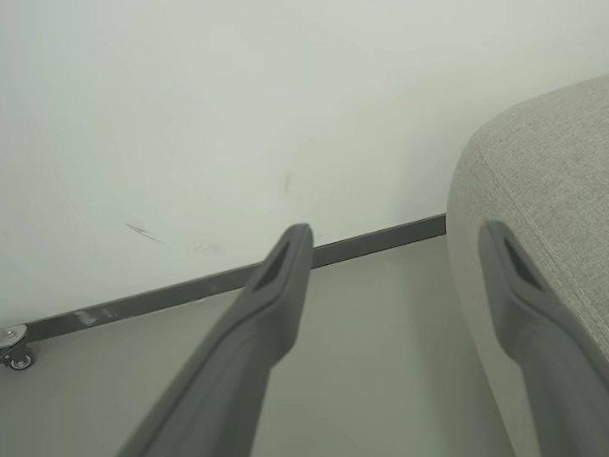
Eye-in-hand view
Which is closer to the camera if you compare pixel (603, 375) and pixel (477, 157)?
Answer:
pixel (603, 375)
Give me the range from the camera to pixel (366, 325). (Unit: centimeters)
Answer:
65.8
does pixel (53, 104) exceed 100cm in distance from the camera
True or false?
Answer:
false
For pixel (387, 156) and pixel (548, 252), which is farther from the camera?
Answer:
pixel (387, 156)
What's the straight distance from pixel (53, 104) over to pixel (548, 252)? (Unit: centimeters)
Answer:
64.5
